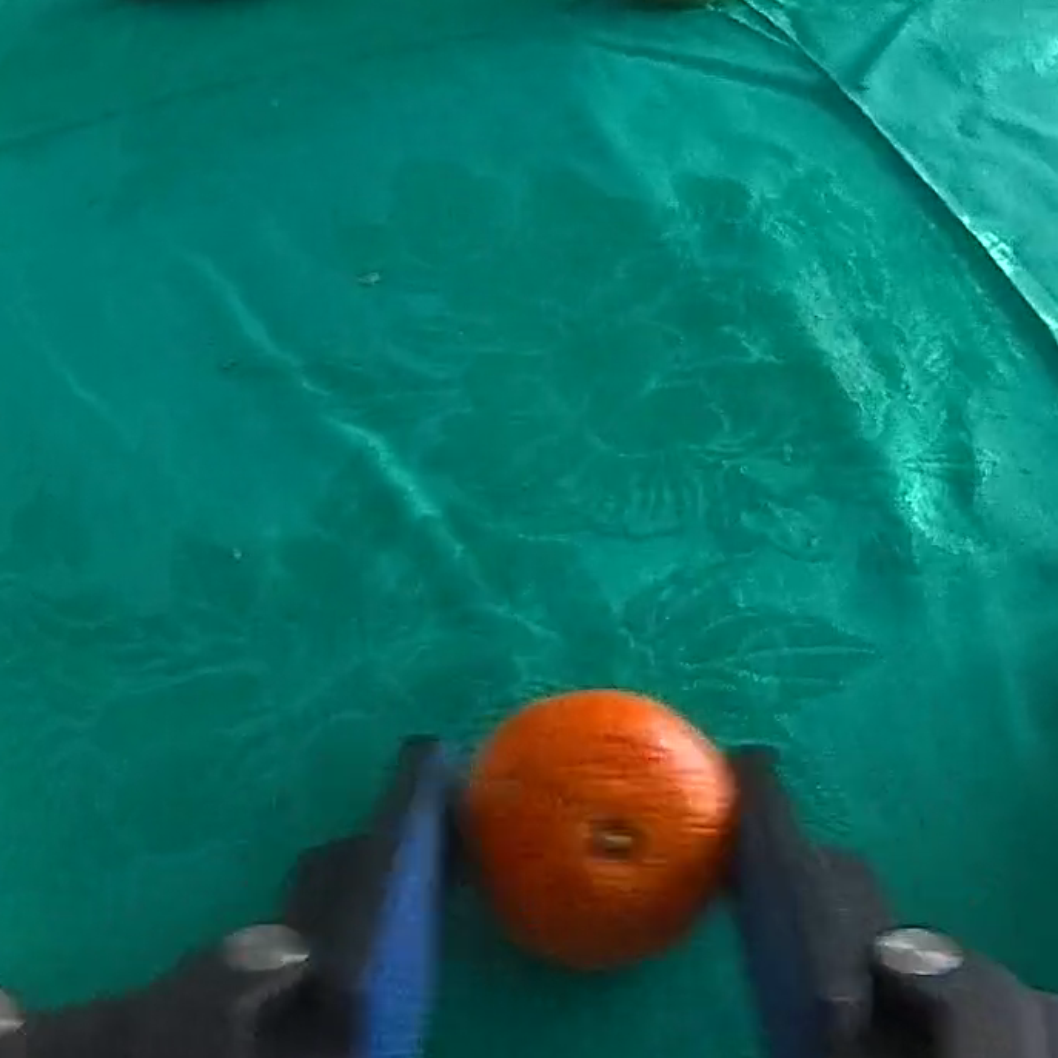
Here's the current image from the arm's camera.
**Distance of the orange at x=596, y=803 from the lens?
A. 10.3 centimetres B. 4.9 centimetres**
A

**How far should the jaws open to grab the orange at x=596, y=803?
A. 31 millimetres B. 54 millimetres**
A

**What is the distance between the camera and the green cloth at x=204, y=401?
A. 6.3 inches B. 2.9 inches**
A

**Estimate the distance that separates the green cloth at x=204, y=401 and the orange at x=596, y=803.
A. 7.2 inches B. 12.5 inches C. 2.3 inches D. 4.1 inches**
D

